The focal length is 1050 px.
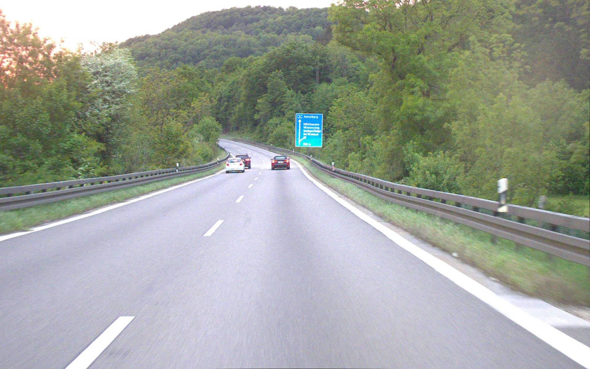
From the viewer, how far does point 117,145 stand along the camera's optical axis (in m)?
65.0

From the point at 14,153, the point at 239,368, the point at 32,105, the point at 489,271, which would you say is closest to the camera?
the point at 239,368

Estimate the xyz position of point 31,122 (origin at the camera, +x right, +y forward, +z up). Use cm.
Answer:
(-1258, 5069, 278)

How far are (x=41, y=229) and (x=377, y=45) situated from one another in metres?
58.7

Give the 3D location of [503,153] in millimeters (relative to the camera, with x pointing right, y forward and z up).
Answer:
(9239, 46193, 1168)

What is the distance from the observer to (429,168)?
68.9m

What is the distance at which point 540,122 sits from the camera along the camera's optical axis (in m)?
46.2

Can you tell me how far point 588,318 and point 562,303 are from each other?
118 cm

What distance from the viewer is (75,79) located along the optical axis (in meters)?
53.1

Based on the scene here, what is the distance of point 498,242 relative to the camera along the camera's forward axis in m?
18.8

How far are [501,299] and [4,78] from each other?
161 feet

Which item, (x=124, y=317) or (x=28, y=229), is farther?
(x=28, y=229)

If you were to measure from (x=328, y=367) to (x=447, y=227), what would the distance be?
1340 centimetres

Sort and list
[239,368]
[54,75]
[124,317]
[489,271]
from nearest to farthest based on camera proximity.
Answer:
[239,368], [124,317], [489,271], [54,75]

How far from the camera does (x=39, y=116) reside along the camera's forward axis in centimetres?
5084

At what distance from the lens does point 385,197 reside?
3633cm

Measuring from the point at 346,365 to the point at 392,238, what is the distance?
1388 cm

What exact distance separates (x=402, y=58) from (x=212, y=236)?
57.4 metres

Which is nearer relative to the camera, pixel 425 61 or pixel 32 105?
pixel 32 105

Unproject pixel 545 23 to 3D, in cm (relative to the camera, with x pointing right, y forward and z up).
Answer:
(918, 3823, 567)

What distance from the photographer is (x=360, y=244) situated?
66.7ft

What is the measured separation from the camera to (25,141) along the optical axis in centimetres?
5077

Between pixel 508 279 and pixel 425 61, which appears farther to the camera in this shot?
pixel 425 61
